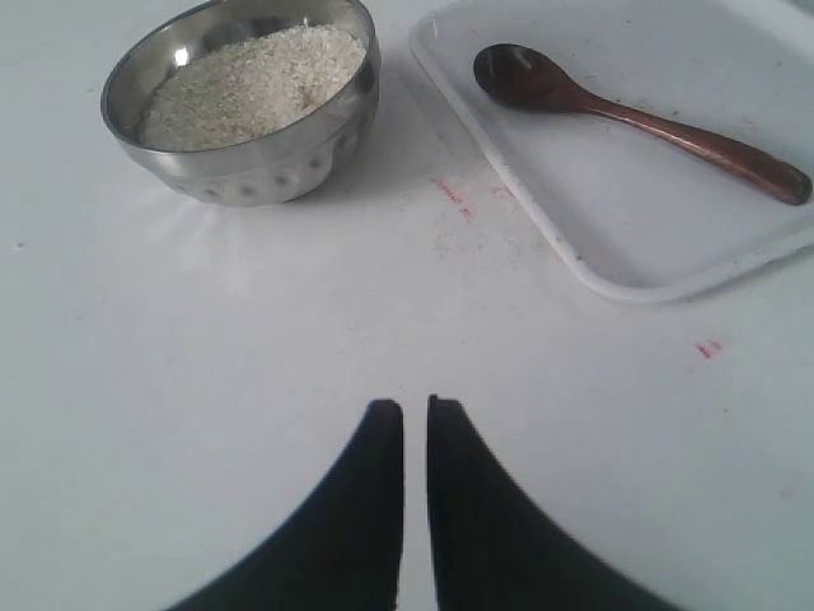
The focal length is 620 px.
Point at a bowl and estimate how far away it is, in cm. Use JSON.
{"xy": [277, 166], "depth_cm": 39.1}
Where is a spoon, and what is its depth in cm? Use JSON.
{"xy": [513, 73], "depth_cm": 48.9}
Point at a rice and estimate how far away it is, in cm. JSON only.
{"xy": [247, 89], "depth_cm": 50.6}
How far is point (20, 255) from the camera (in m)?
0.46
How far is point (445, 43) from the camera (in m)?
0.56
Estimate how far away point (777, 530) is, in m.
0.26
